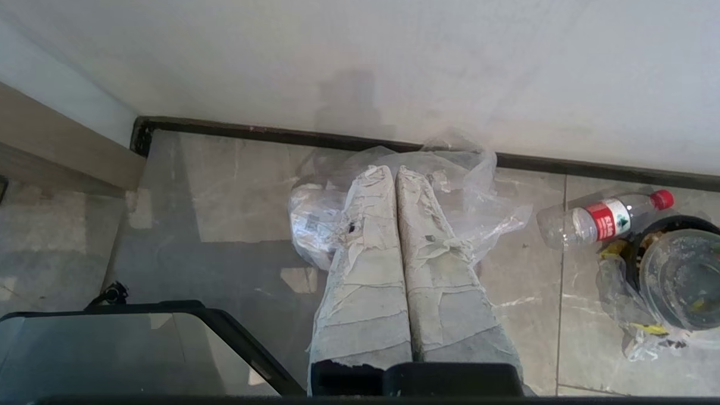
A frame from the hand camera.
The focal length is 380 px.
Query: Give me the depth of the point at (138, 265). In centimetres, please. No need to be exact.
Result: 71 centimetres or so.
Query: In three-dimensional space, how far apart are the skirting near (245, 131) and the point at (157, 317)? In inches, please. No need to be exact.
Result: Close to 16 inches.
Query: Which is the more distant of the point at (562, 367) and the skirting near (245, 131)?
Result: It's the skirting near (245, 131).
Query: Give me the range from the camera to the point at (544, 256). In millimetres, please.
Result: Roughly 660 millimetres from the viewpoint.
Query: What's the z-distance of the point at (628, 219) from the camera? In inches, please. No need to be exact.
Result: Somewhere near 25 inches.
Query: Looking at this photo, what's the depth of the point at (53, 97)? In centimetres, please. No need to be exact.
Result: The depth is 56 centimetres.
